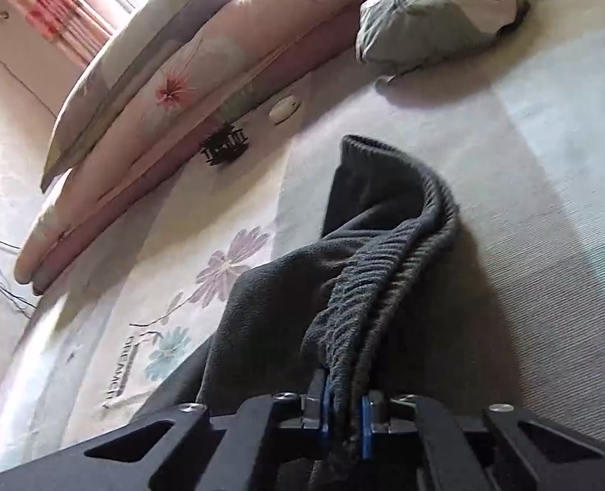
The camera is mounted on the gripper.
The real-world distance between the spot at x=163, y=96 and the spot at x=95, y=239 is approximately 530mm.
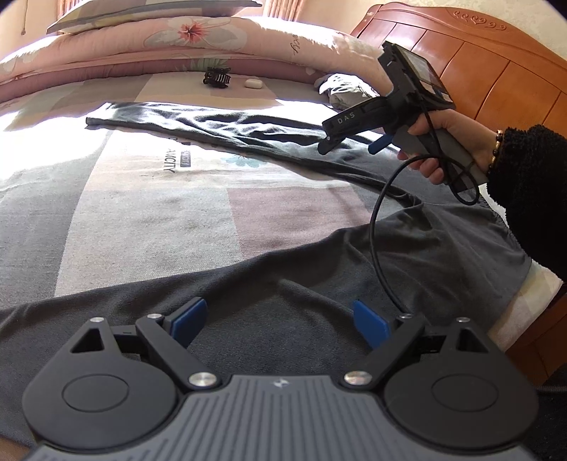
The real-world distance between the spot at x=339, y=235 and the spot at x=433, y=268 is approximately 127mm.
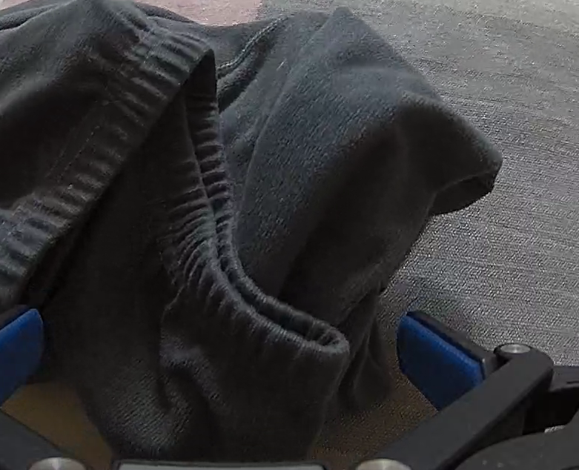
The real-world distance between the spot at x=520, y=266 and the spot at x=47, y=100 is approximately 203mm.
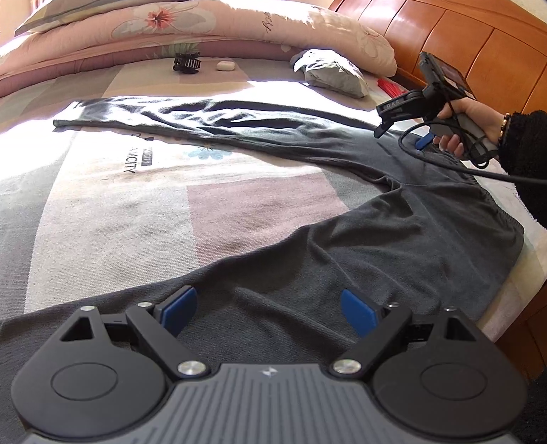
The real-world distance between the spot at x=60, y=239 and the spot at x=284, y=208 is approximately 237mm.
